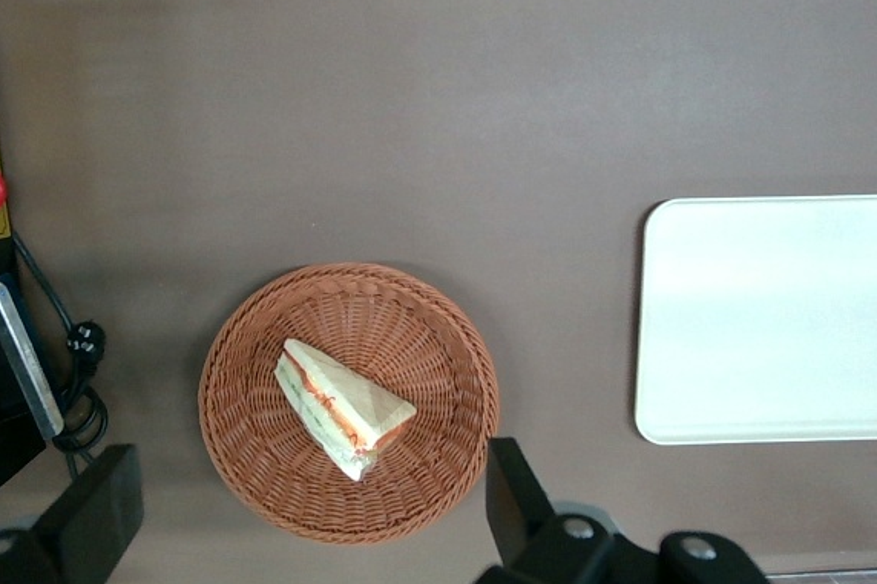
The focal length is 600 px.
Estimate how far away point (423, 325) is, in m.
0.605
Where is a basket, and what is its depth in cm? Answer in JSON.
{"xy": [416, 337], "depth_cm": 60.9}
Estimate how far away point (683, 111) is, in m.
0.590
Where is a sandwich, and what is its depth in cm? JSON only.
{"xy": [338, 406], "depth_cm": 53.3}
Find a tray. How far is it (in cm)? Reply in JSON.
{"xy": [762, 322], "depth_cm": 62.3}
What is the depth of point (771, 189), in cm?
60.2
